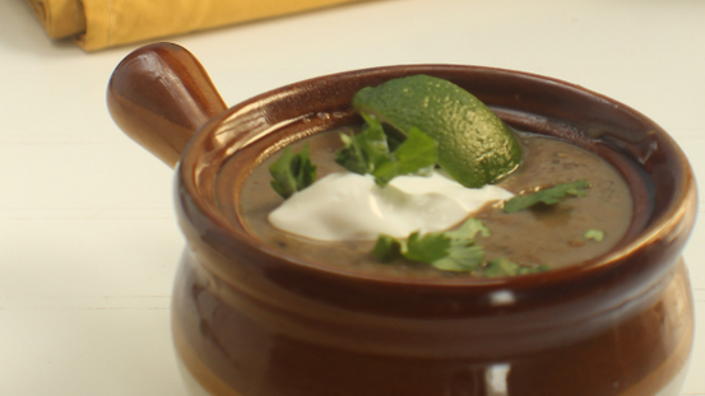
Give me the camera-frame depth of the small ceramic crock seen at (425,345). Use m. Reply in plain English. From the viewpoint of this photo, the small ceramic crock seen at (425,345) is 0.422m away.
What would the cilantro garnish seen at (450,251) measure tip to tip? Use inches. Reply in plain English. The overall length of the cilantro garnish seen at (450,251) works out to 1.7in.
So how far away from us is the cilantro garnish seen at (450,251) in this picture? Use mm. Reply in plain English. In camera coordinates, the cilantro garnish seen at (450,251) has a depth of 435mm.
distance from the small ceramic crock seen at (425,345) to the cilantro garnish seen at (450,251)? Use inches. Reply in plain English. distance from the small ceramic crock seen at (425,345) to the cilantro garnish seen at (450,251) is roughly 1.0in
